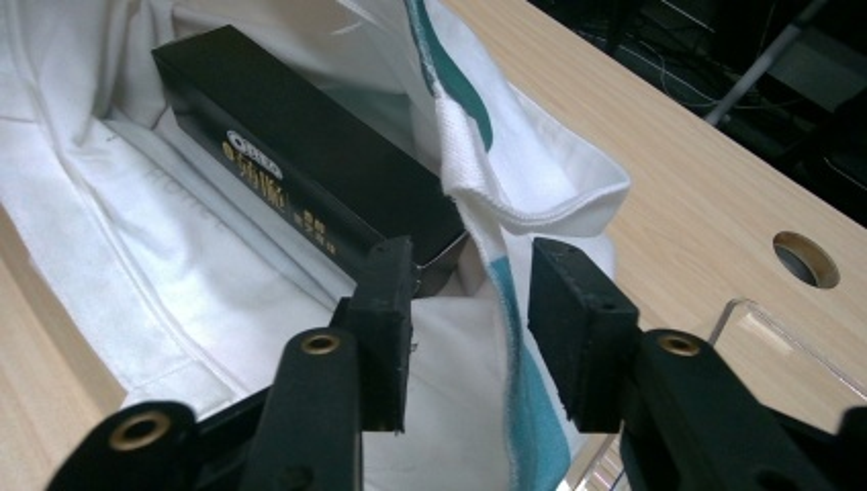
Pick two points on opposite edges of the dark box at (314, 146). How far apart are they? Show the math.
Actual size: about 6.4 cm
Edge pixels: (270, 203), (345, 108)
Size in the image = sqrt((345 - 270)^2 + (203 - 108)^2) = 121 px
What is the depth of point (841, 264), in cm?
32.6
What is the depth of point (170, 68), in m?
0.227
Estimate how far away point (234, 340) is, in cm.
18.7
